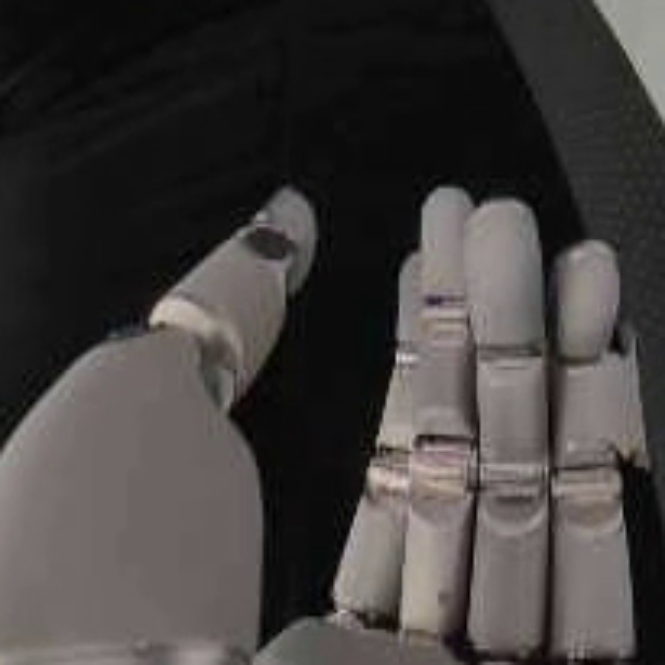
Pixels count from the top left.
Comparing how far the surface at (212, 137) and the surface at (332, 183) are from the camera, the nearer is the surface at (332, 183).
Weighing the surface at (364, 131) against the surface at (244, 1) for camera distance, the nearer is the surface at (364, 131).
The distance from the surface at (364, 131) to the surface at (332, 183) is 132mm.
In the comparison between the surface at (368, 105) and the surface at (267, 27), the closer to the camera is the surface at (368, 105).
